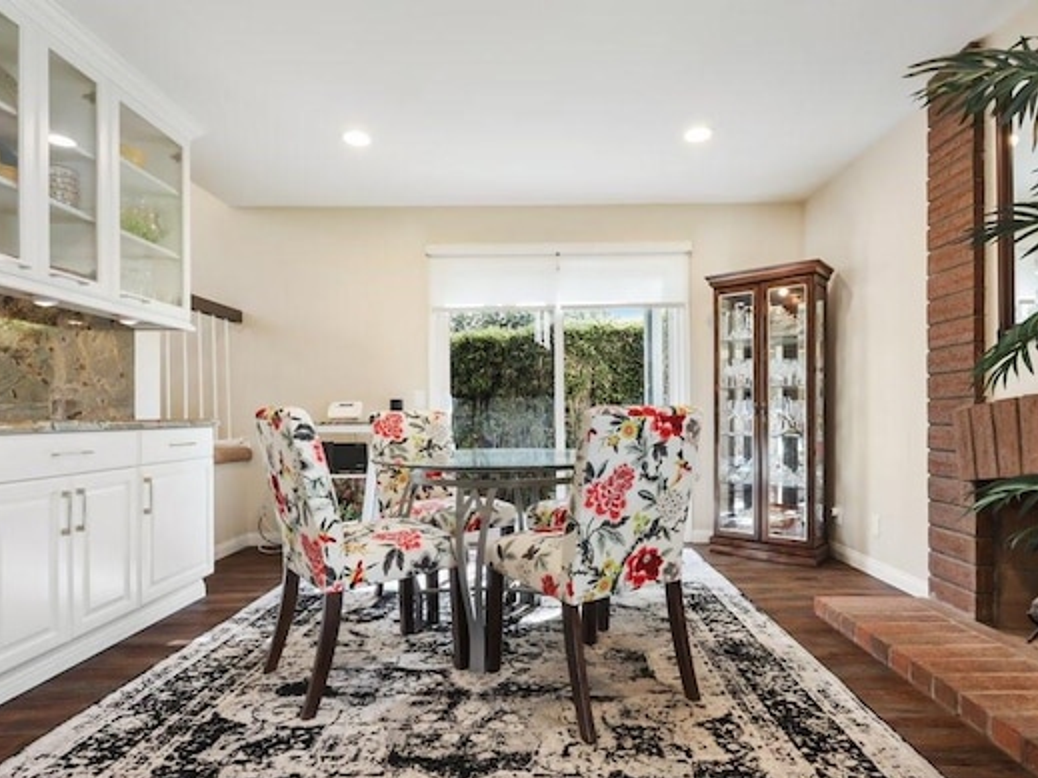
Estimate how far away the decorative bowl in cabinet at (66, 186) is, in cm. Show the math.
Opposite edges: (64, 165), (64, 204)
Actual span ≈ 15.8 cm
Span in pixels = 204 - 165 = 39 px
Focal length ≈ 620 px
Depth = focal length · actual span / span in pixels = 620 · 15.8 / 39 = 251.2 cm
